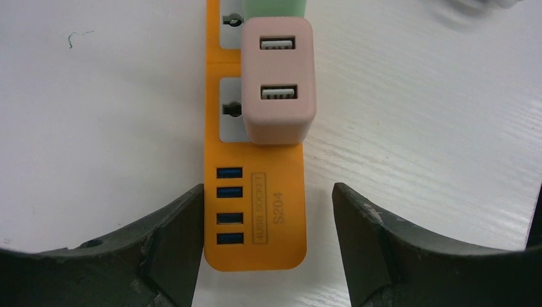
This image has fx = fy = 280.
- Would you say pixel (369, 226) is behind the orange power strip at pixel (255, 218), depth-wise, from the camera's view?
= Nope
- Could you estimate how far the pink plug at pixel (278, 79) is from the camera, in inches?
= 4.0
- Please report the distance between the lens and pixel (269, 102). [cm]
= 10.2
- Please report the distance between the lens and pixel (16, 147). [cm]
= 16.4
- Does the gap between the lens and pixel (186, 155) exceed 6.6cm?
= Yep
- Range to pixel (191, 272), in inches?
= 4.5
